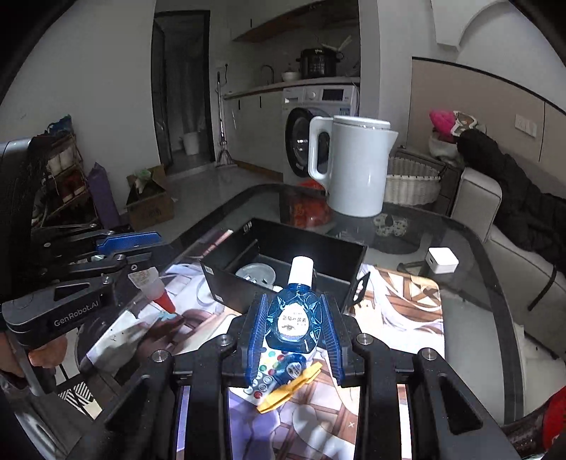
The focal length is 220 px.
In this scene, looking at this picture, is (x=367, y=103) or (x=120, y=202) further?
(x=120, y=202)

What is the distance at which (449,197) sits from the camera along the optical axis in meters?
0.968

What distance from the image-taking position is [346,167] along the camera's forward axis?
0.446m

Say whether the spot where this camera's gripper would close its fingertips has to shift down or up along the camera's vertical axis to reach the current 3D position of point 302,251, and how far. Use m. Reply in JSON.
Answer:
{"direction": "up", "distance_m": 0.028}

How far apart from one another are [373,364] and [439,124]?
1.343m

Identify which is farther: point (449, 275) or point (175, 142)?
point (175, 142)

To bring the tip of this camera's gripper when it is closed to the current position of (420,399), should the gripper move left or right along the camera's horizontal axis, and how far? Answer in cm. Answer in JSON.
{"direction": "right", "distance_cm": 4.4}

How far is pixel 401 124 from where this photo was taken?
1189 millimetres

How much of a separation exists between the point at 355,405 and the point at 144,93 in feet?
6.586

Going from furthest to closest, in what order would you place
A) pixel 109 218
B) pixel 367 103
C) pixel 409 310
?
1. pixel 109 218
2. pixel 367 103
3. pixel 409 310

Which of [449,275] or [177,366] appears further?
[449,275]

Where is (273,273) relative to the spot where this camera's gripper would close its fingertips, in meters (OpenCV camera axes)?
(-0.028, 0.003, 0.173)

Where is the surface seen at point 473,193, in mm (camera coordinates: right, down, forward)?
(663, -191, 576)

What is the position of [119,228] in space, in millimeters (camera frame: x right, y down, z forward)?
(-772, -74, 738)

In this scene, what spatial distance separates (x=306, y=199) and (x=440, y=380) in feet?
1.775

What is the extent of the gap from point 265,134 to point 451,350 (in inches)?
79.94

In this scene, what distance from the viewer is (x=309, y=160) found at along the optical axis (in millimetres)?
515

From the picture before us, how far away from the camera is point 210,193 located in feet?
5.819

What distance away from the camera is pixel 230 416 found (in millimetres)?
160

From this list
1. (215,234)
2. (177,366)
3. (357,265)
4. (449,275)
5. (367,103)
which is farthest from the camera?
(367,103)

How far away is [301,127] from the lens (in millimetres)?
1336

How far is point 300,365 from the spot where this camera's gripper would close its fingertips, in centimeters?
11.0

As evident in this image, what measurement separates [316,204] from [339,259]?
0.912 feet

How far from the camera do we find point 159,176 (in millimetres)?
1339

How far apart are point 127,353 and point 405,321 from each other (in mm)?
378

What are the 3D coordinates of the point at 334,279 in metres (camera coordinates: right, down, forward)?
(0.061, 0.050, 0.315)

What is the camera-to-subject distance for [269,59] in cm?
181.0
